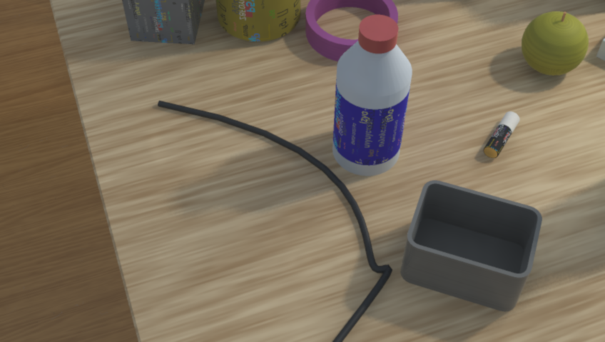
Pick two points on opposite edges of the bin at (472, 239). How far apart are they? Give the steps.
Physical size: about 8.4 cm
Opposite edges: (455, 296), (487, 194)
Apparent size = sqrt((487 - 455)^2 + (296 - 194)^2) = 107 px
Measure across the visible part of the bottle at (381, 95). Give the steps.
Physical size: about 5.9 cm
Opposite edges: (335, 93), (407, 97)
Apparent size = sqrt((407 - 335)^2 + (97 - 93)^2) = 72 px
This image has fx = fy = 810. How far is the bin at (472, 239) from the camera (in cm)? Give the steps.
Distance = focal length * physical size / apparent size = 810 * 8.4 / 107 = 63.6 cm
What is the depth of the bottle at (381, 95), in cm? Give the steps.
Distance = focal length * physical size / apparent size = 810 * 5.9 / 72 = 66.4 cm
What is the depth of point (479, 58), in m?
0.805
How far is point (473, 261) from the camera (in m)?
0.597
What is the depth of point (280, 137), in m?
0.740
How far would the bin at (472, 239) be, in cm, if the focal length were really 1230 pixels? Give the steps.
Distance = focal length * physical size / apparent size = 1230 * 8.4 / 107 = 96.6 cm
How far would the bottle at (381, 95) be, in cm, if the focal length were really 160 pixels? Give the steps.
Distance = focal length * physical size / apparent size = 160 * 5.9 / 72 = 13.1 cm
